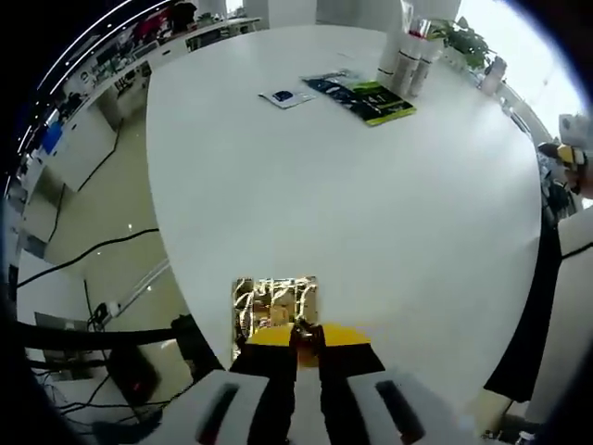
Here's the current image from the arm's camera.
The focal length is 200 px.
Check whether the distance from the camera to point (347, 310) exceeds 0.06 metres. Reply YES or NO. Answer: YES
